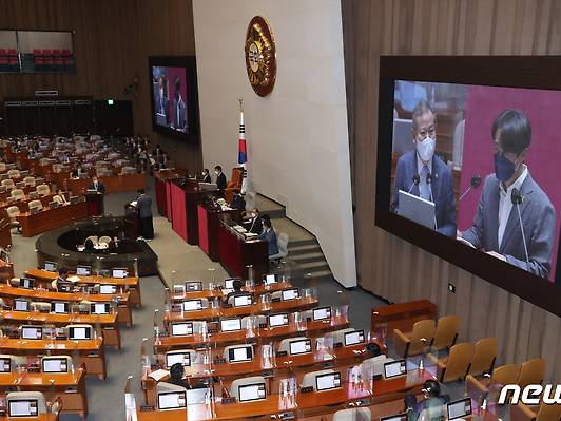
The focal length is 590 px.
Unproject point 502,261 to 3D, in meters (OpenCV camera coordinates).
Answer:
(3.39, 0.77, 8.92)

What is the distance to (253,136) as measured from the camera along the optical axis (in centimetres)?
1803

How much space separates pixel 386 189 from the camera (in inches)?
468

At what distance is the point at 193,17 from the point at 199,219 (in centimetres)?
914

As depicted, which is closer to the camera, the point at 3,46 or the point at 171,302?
the point at 171,302

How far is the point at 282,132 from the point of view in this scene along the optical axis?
16.1 m

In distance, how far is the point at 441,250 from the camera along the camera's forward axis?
1038 cm

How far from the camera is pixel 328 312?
34.9 ft

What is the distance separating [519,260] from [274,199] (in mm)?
9500

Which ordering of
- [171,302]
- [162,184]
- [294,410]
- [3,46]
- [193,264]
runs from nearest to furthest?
[294,410]
[171,302]
[193,264]
[162,184]
[3,46]

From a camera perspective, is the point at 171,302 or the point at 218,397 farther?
the point at 171,302

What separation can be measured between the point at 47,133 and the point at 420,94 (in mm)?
26063

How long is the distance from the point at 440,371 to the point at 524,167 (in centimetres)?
341

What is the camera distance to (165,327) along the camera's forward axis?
10653 millimetres

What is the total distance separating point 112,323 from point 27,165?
16.4m

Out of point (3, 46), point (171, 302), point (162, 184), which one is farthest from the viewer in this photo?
point (3, 46)

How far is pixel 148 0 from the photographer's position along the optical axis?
28242mm

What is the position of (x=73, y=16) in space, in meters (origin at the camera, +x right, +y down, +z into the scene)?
(-10.85, -10.17, 31.24)

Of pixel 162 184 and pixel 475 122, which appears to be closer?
pixel 475 122

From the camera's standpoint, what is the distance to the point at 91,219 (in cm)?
1756

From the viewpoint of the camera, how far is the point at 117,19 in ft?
106

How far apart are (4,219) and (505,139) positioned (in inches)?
526

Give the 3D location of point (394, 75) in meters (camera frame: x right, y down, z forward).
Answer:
(2.17, -2.56, 11.16)
